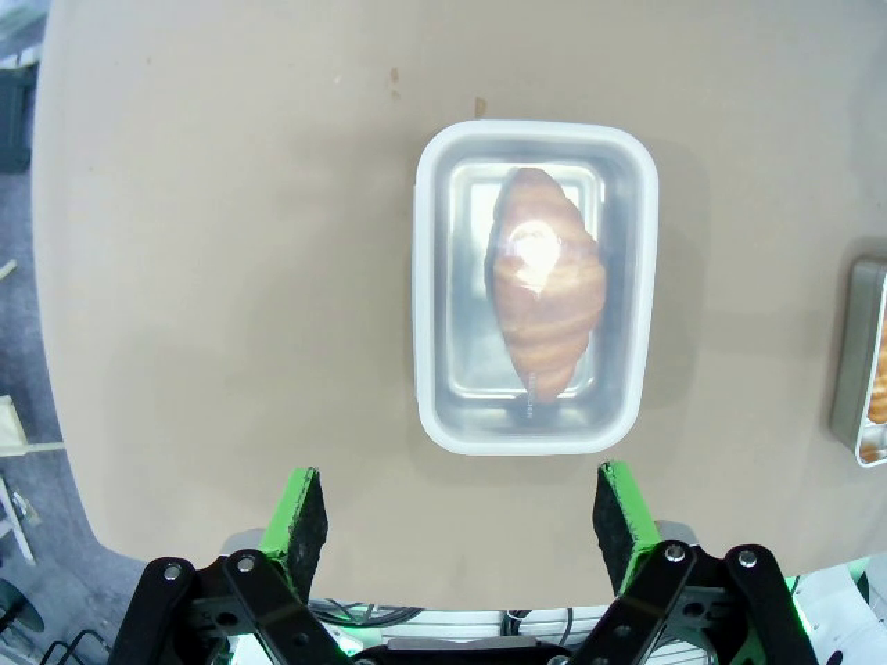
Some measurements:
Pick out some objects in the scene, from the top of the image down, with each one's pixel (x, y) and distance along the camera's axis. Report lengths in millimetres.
1. clear plastic lidded container: [535, 243], 278 mm
2. brown croissant: [546, 281], 281 mm
3. metal tray: [866, 439], 355 mm

